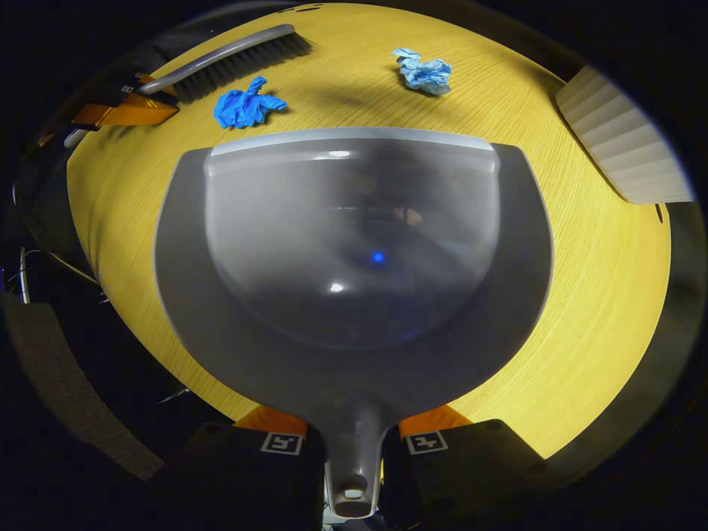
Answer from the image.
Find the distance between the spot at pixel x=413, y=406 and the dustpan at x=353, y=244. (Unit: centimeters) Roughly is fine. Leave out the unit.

10

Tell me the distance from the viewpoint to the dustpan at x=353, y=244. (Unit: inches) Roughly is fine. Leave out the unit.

5

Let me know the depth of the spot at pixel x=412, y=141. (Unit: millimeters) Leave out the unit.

125

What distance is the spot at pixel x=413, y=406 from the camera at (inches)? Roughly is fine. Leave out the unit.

3

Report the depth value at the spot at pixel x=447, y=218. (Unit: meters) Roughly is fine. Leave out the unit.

0.13

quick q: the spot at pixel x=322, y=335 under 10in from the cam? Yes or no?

Yes.

